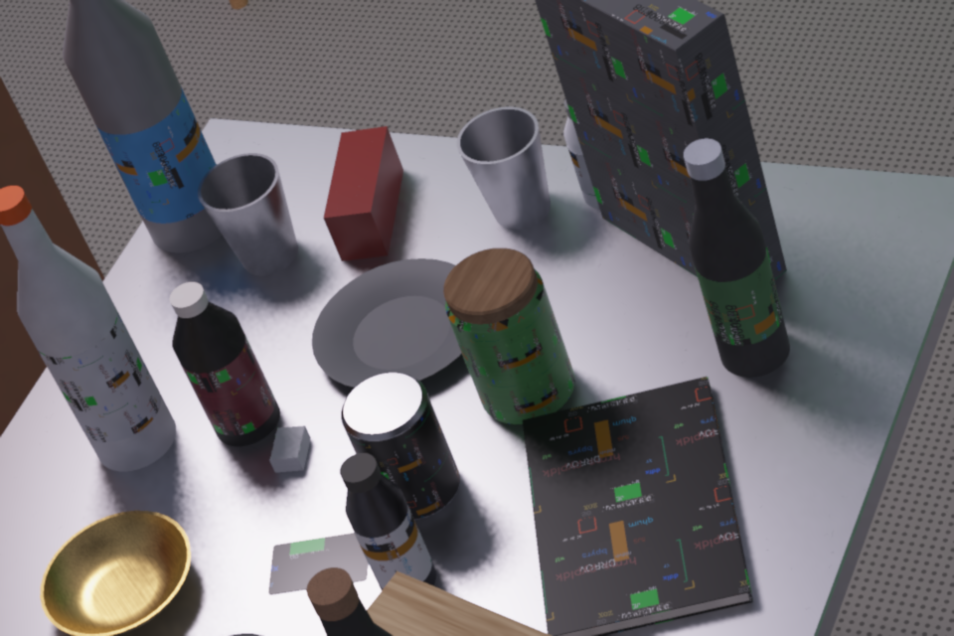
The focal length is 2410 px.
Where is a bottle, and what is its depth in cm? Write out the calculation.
Location: (222, 369)
Edge pixels: (187, 379), (251, 347)
Apparent span = √((251 - 187)² + (379 - 347)²) = 72 px
True span ≈ 6.1 cm
Depth = focal length · true span / apparent span = 2410 · 6.1 / 72 = 204.2 cm
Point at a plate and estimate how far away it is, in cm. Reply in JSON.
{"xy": [387, 324], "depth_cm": 219.1}
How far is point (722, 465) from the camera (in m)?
1.954
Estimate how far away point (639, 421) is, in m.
2.012
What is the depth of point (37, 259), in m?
2.002
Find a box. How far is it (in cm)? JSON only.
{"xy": [654, 111], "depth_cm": 199.5}
